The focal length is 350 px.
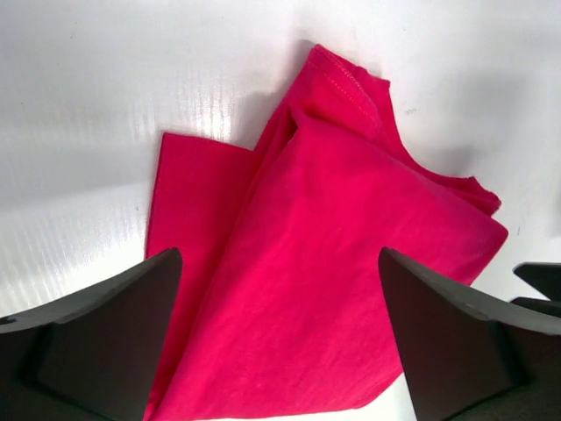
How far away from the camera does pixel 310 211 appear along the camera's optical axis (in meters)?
0.21

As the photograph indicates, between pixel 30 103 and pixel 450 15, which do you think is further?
pixel 450 15

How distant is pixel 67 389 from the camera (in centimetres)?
7.3

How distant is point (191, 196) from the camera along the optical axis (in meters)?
0.19

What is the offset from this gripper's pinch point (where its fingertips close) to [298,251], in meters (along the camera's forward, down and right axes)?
(0.065, 0.003, 0.017)

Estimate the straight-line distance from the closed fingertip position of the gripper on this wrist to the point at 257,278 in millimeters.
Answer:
60

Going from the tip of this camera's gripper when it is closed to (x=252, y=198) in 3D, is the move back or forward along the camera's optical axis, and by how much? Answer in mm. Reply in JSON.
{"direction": "forward", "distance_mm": 44}

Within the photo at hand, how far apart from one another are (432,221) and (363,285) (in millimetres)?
69

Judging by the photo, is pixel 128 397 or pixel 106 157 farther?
pixel 106 157

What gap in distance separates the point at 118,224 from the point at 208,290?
2.45 inches

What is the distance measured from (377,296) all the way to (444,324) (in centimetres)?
17.7

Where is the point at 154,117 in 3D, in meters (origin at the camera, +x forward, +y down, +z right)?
(0.167, -0.050, -0.058)

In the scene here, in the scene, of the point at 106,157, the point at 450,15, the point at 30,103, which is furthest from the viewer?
the point at 450,15

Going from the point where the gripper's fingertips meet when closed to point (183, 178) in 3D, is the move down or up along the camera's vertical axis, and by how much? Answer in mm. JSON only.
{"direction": "up", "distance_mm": 39}

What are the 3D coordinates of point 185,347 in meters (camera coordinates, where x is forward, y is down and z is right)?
(0.207, 0.077, -0.053)

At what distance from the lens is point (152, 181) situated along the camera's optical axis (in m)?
0.18

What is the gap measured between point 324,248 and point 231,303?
0.07 m

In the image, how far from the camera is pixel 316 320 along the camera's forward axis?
24.4 centimetres

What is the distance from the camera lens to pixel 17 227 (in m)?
0.16

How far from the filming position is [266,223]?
0.640 ft

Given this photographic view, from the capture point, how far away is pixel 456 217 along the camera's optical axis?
0.25 metres

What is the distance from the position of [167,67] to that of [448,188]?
0.23 meters

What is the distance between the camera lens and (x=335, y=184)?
0.677ft

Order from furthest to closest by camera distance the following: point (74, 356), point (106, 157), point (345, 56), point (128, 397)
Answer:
point (345, 56), point (106, 157), point (128, 397), point (74, 356)

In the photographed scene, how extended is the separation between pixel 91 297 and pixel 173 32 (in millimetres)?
125

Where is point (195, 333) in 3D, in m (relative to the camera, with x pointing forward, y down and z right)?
(0.203, 0.067, -0.046)

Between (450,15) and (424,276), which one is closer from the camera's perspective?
(424,276)
